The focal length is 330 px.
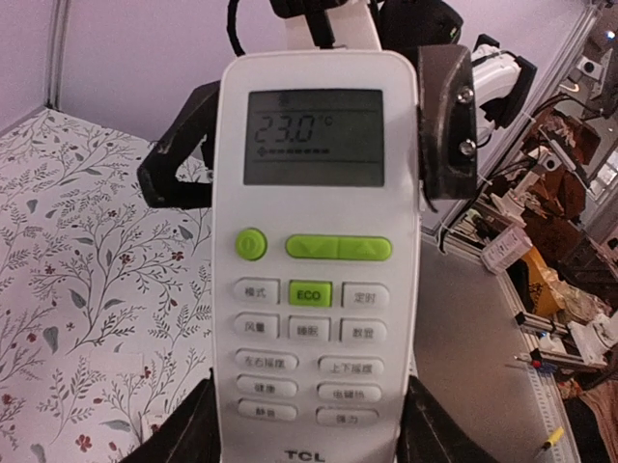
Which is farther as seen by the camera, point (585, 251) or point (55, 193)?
point (585, 251)

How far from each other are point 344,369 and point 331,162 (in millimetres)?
54

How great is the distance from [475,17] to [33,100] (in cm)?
93.4

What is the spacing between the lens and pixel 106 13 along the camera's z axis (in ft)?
1.634

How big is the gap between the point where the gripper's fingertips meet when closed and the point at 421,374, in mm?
433

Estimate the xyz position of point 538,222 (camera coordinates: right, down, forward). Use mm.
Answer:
(2645, -55, 3132)

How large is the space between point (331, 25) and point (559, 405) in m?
0.822

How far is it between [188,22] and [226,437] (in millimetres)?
671

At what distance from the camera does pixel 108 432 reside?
0.774ft

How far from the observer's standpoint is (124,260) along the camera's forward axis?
0.393 meters

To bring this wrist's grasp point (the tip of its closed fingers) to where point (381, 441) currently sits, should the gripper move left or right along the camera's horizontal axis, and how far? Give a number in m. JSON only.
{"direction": "right", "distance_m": 0.021}

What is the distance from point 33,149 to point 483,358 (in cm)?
93.0

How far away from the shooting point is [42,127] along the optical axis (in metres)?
0.500

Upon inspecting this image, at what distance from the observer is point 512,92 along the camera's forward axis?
364 millimetres

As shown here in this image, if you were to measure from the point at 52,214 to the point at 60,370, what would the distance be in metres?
0.242

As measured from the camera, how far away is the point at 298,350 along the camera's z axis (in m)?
0.082

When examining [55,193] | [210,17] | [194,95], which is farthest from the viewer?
[210,17]

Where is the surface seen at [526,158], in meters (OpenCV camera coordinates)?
(0.526, -0.164, 0.657)

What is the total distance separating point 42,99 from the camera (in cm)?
55.6

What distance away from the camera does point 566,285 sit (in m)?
1.101

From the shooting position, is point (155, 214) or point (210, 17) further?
point (210, 17)

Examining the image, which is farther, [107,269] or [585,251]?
[585,251]

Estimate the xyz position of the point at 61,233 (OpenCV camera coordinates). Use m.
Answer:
(-0.341, 0.009, 0.371)

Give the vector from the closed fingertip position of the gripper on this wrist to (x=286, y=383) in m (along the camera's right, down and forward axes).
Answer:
(-0.006, -0.010, -0.012)

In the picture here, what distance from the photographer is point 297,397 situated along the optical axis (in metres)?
0.082

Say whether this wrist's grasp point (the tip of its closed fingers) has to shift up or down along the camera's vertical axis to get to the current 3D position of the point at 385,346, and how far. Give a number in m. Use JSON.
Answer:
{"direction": "up", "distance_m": 0.021}

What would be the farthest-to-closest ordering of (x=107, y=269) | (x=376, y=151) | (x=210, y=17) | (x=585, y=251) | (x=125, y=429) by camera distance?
1. (x=585, y=251)
2. (x=210, y=17)
3. (x=107, y=269)
4. (x=125, y=429)
5. (x=376, y=151)
